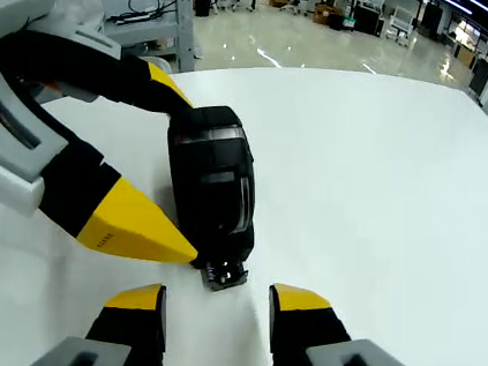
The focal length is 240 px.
Query: Please work out how wide the black rounded tape measure is.
Result: 0.044m.
Query: what is distance of the black rounded tape measure to the camera
Result: 0.123m.
